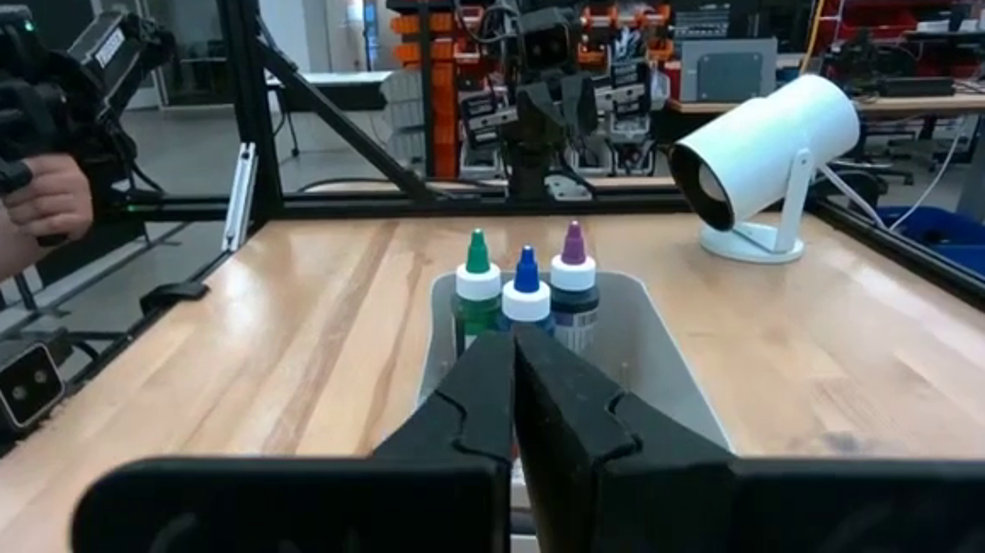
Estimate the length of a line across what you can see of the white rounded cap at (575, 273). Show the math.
Actual span ~ 2.7 cm
Edges: (550, 273), (594, 273)
Apparent span = 594 - 550 = 44 px
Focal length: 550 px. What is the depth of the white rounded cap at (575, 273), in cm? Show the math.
Distance from the camera = focal length * actual span / apparent span = 550 * 2.7 / 44 = 33.8 cm
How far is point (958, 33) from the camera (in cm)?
338.5
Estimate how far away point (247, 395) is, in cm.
39.3
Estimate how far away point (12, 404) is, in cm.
34.6
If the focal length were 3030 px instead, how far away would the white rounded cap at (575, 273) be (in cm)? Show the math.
Distance from the camera = focal length * actual span / apparent span = 3030 * 2.7 / 44 = 185.9 cm
